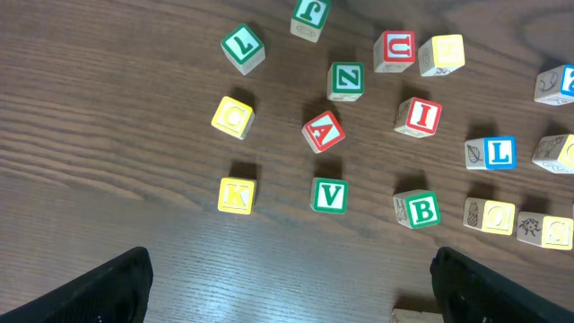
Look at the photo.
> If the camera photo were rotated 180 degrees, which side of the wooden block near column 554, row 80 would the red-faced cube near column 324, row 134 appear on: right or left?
right
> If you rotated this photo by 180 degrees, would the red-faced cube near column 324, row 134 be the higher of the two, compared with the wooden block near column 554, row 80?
yes
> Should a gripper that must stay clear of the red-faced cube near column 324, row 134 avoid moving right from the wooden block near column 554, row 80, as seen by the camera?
no
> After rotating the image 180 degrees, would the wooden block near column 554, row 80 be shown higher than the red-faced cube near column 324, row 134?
no
